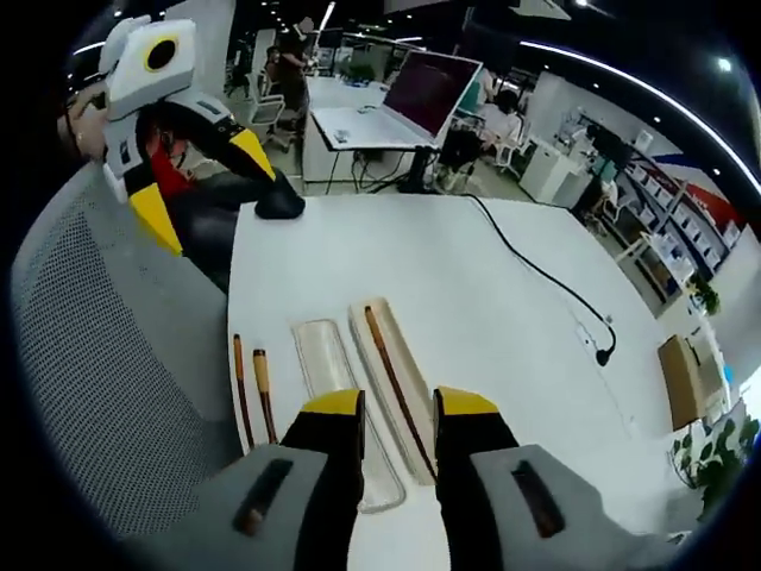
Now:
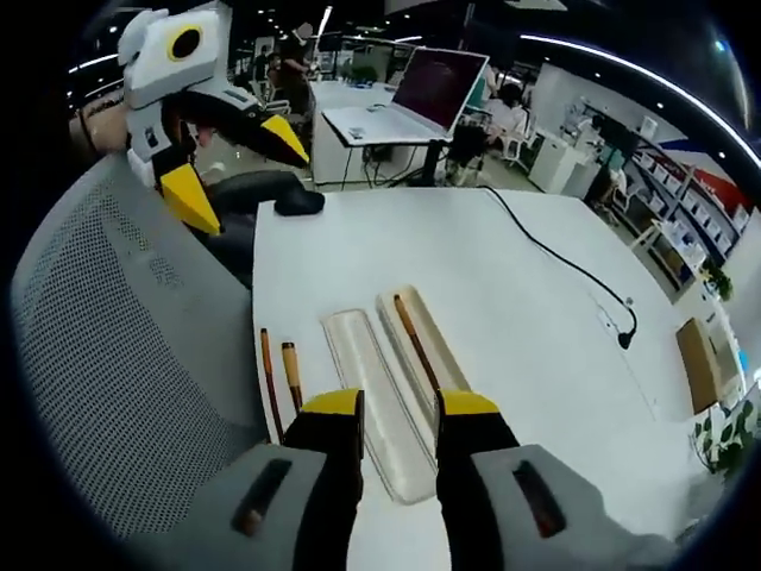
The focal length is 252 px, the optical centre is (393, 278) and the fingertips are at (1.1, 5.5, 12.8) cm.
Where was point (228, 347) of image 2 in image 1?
[203, 348]
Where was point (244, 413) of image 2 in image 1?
[217, 413]
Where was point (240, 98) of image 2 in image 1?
[213, 110]
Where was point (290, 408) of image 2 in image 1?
[259, 412]
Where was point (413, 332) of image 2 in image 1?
[381, 344]
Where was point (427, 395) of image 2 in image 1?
[390, 408]
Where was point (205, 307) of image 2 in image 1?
[182, 309]
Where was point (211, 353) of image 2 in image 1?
[185, 357]
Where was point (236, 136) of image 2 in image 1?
[207, 149]
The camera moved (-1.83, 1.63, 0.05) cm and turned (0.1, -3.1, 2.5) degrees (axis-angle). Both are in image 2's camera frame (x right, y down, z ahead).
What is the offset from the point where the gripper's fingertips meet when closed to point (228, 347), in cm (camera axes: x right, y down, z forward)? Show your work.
Match in image 1: (203, 348)
Lens distortion: too large to triangulate
Depth by eye ~ 22.9 cm
Right of the camera ~ -18.3 cm
Down from the camera ~ 7.7 cm
From the fingertips = (right, down, depth) - fingertips = (-18.3, 7.7, 22.9) - (1.1, 5.5, 12.8) = (-19.4, 2.2, 10.1) cm
Is that point where the fingertips would close? no
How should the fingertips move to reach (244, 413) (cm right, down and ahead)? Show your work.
Match in image 1: (217, 413)
Lens distortion: too large to triangulate
Depth by eye ~ 20.5 cm
Right of the camera ~ -15.9 cm
Down from the camera ~ 14.3 cm
From the fingertips = (right, down, depth) - fingertips = (-15.9, 14.3, 20.5) - (1.1, 5.5, 12.8) = (-17.0, 8.8, 7.7) cm
Is that point where the fingertips would close? no
